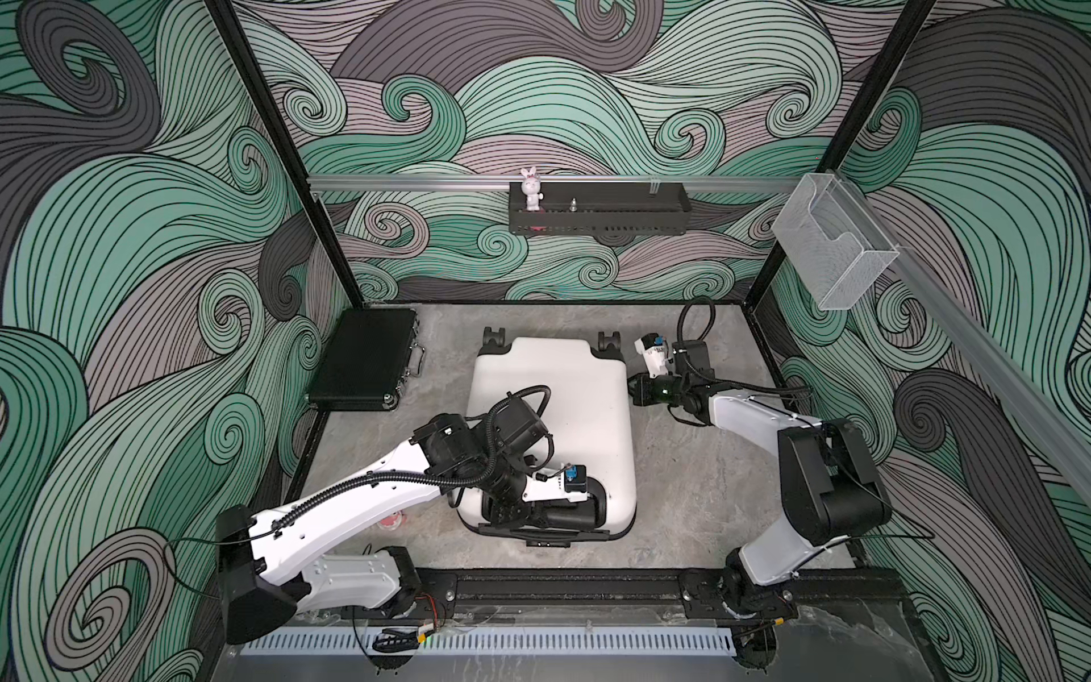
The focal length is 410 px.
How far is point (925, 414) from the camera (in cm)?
72.4
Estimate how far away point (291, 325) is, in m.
0.950
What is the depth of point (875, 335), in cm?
83.1
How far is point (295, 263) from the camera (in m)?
0.967
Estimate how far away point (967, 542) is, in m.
0.653
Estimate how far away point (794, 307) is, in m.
1.079
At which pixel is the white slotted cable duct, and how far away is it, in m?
(346, 640), 0.709 m
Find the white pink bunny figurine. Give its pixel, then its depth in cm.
(531, 183), 90.2 cm
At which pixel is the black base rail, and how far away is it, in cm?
(445, 594), 74.6 cm
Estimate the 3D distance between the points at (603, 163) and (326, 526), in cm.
88.1
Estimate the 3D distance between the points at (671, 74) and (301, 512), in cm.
94.9
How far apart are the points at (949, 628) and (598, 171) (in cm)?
106.0
